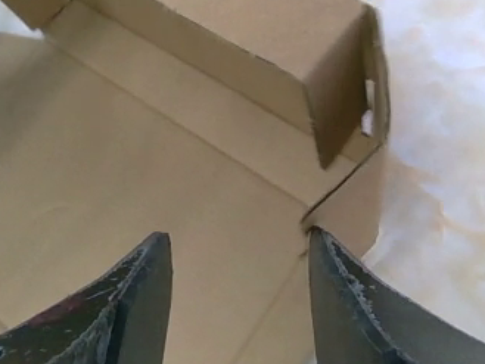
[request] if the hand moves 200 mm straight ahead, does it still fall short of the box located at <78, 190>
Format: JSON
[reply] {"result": false}
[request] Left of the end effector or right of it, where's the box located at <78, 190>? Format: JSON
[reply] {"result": "left"}
